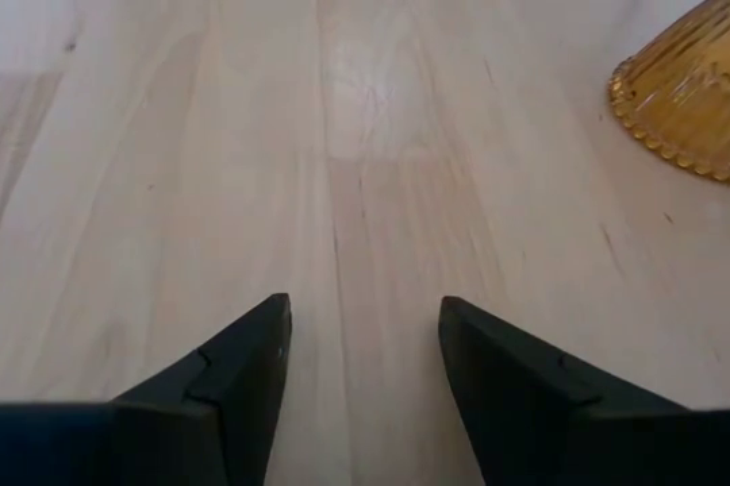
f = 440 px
Quick one: gripper-relative move to the amber-gold ribbed holder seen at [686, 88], all three components? Reply in plain English.
=> Head 10.9 cm to the right, 5.3 cm up and 6.0 cm forward.
